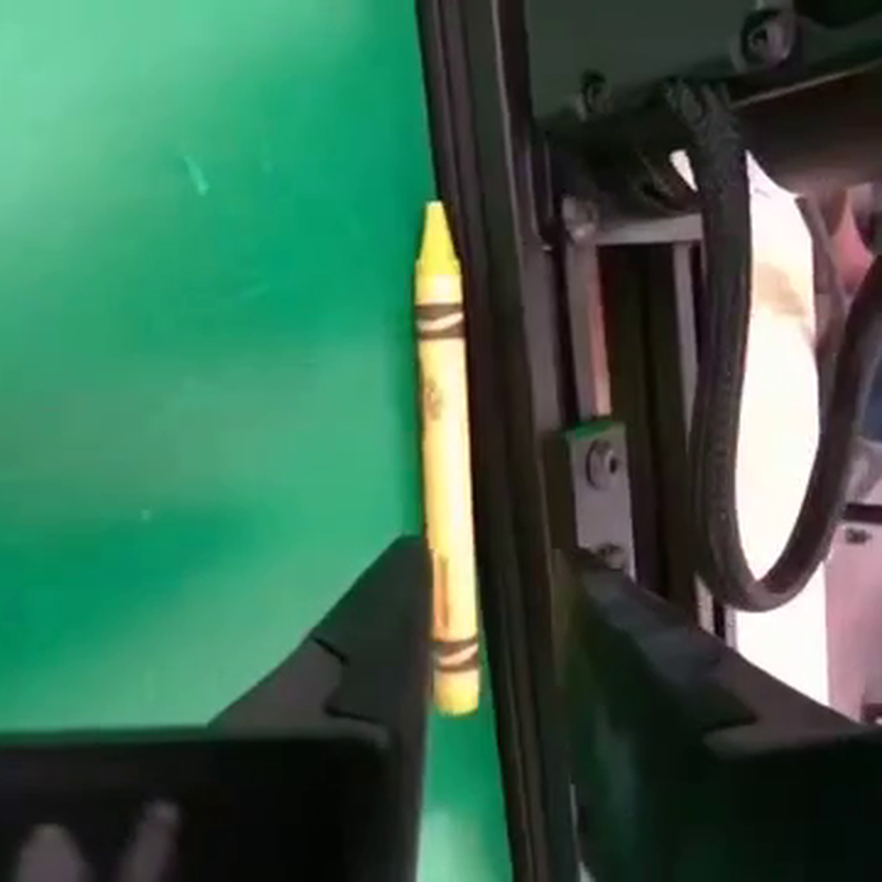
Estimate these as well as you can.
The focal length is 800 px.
<question>How far across, left or right, is the yellow crayon @ 444,466 from the jaws (cm)?</question>
<answer>left by 0.6</answer>
<question>If the end effector travels 8.4 cm straight along where it's pointed, does it stop short of the yellow crayon @ 444,466?</question>
<answer>No.</answer>
